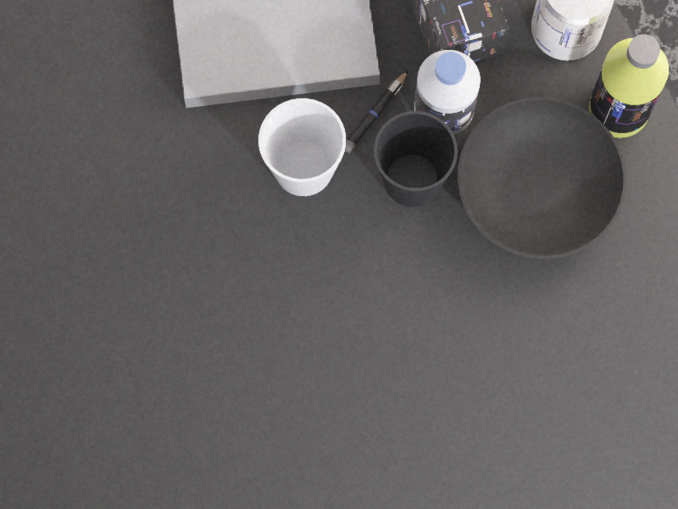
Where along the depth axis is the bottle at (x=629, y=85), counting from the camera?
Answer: approximately 1.94 m
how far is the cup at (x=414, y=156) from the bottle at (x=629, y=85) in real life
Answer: approximately 0.24 m
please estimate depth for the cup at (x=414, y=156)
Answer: approximately 2.06 m
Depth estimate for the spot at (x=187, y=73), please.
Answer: approximately 2.05 m
